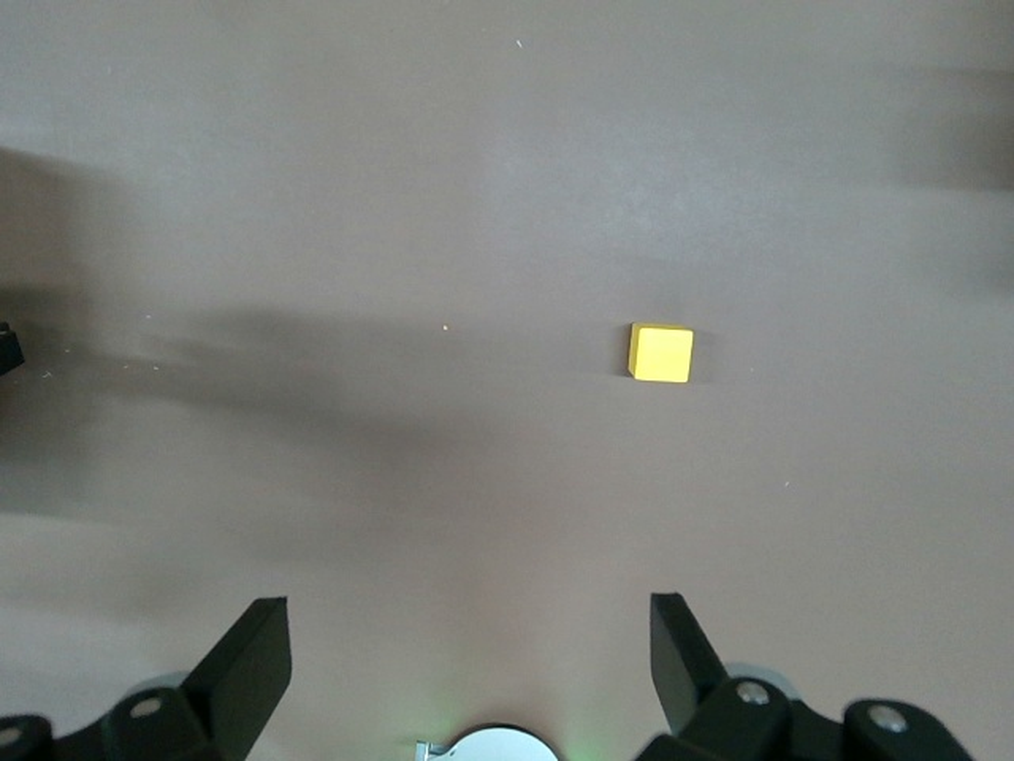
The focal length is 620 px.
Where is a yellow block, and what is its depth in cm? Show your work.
Location: (659, 347)
Opposite edges: (631, 350), (689, 355)
Span in the image = √((689 − 631)² + (355 − 350)²) = 58 px
True span ≈ 5.4 cm
Depth = focal length × true span ÷ span in the image = 620 × 5.4 ÷ 58 = 57.7 cm
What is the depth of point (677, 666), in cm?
12.5
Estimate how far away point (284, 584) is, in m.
0.70
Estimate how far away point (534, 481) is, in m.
0.65
